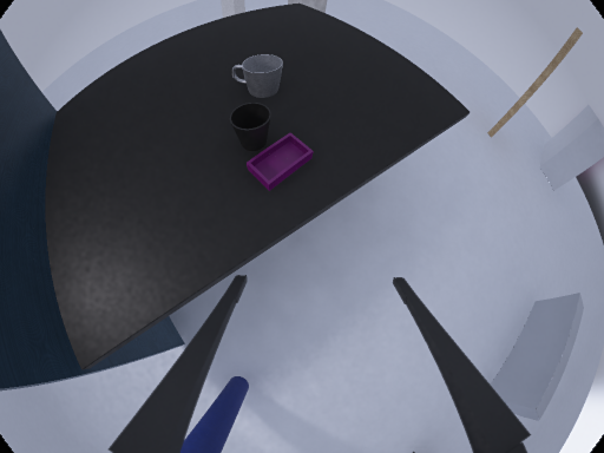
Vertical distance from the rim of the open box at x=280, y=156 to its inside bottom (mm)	19
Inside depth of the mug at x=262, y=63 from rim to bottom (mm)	79
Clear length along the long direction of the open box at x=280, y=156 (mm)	102
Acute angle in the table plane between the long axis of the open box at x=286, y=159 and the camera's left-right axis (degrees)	44
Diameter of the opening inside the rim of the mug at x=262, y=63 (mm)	95
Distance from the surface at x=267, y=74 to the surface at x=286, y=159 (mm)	217
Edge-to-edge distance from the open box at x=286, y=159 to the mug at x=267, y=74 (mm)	156
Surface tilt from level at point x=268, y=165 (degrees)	1
